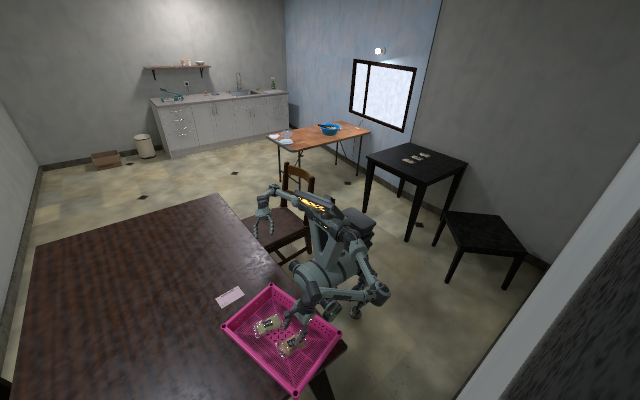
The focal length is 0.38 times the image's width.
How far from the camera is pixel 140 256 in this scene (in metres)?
1.58

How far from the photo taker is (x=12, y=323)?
6.514 feet

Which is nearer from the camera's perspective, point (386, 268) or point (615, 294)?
point (615, 294)

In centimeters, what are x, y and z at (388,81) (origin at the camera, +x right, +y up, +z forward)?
(90.6, 156.7, 346.0)

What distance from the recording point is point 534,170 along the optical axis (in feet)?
8.00

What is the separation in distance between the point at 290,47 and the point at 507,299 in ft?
18.03

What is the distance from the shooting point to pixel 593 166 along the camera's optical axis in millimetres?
2121

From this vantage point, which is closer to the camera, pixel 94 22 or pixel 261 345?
pixel 261 345

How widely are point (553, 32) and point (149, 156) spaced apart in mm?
5414

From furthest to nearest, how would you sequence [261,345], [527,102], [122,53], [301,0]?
[301,0]
[122,53]
[527,102]
[261,345]

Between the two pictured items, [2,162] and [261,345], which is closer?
[261,345]

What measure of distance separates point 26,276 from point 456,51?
4592 millimetres

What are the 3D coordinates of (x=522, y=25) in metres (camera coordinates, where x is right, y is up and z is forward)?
(1.700, 1.465, 2.196)

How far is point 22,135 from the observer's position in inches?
146.70

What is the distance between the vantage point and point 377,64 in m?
3.50

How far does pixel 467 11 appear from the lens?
2469 mm

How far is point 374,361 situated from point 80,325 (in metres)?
1.71

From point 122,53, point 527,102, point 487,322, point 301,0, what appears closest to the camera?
point 487,322

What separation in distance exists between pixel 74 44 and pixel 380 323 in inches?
207.06

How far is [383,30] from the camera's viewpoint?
3276mm

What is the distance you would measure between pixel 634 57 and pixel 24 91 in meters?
6.44

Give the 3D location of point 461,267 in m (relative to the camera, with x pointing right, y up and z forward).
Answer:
(1.421, -0.678, 2.627)

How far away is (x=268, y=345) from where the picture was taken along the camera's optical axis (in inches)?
45.40
